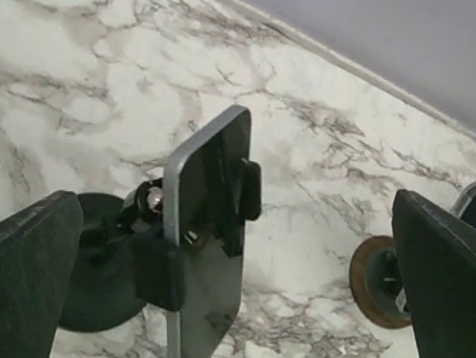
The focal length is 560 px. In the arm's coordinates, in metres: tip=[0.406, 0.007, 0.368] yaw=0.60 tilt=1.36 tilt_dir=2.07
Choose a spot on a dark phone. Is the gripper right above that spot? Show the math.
Dark phone: at (204, 261)
Where the gripper would land: (57, 340)
Offset right in the image ≈ 0.037 m
Offset up in the image ≈ 0.016 m
Image right, in the arm's axes = (cos(yaw), sin(yaw)) = (cos(0.60), sin(0.60)) = (0.825, 0.565)
Image up, in the arm's axes = (-sin(yaw), cos(yaw)) = (-0.565, 0.825)
Move = offset right * image right + offset up * image up = 0.037 * (0.825, 0.565) + 0.016 * (-0.565, 0.825) = (0.021, 0.034) m
New position = tip + move = (0.406, 0.007) + (0.021, 0.034) = (0.427, 0.041) m
Distance to move = sqrt(0.021^2 + 0.034^2) = 0.040 m
Lined up (within 0.02 m)? 0.040 >= 0.02, so no
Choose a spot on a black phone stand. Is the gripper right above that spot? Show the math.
Black phone stand: at (100, 275)
Where the gripper would land: (57, 340)
Offset right in the image ≈ 0.024 m
Offset up in the image ≈ 0.048 m
Image right, in the arm's axes = (cos(yaw), sin(yaw)) = (cos(0.60), sin(0.60)) = (0.825, 0.565)
Image up, in the arm's axes = (-sin(yaw), cos(yaw)) = (-0.565, 0.825)
Move = offset right * image right + offset up * image up = 0.024 * (0.825, 0.565) + 0.048 * (-0.565, 0.825) = (-0.007, 0.053) m
New position = tip + move = (0.406, 0.007) + (-0.007, 0.053) = (0.399, 0.060) m
Distance to move = sqrt((-0.007)^2 + 0.053^2) = 0.053 m
Lined up (within 0.02 m)? 0.053 >= 0.02, so no
